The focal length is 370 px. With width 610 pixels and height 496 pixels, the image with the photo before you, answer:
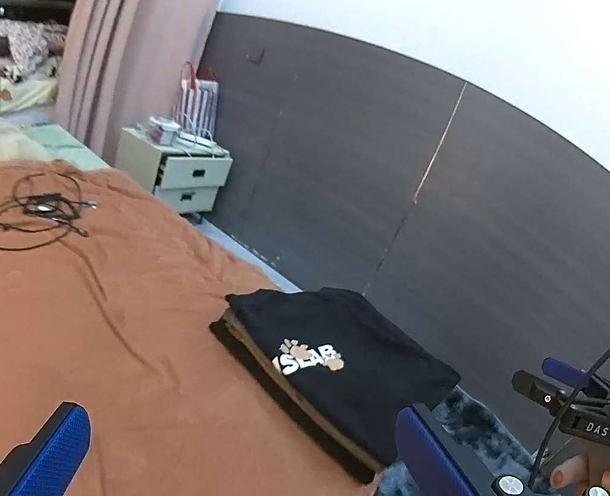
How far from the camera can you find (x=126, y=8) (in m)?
1.196

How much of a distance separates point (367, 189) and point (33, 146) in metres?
1.191

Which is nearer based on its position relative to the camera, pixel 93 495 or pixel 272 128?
pixel 93 495

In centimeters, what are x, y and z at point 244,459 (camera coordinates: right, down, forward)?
(-6.8, 26.4, 40.5)

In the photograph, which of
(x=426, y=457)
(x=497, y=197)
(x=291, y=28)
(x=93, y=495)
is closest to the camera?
(x=426, y=457)

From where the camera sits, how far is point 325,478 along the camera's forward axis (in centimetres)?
42.7

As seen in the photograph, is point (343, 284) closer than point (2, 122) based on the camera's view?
No

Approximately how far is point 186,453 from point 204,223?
1637 millimetres

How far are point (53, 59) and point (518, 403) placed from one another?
8.239ft

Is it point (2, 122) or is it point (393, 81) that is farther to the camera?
point (393, 81)

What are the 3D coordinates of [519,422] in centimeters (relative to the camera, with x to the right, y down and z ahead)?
(92.0, 66.1, 121.1)

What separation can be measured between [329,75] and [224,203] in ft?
2.737

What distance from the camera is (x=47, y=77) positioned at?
4.098 feet

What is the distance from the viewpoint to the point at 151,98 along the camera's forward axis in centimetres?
156.5

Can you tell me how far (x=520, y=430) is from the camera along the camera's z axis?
3.962 ft

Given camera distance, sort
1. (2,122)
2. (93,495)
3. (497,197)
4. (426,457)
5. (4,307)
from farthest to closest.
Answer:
(497,197), (2,122), (4,307), (93,495), (426,457)

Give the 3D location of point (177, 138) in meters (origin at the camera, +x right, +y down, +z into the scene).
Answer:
(-0.557, -0.512, 1.558)

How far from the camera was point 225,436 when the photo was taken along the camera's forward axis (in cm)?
42.1

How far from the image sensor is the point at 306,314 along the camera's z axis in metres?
0.644

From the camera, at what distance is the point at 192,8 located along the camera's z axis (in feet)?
4.819

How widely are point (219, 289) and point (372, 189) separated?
923mm

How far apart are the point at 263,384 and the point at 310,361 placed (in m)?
0.078

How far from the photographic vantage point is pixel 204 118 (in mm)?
1700
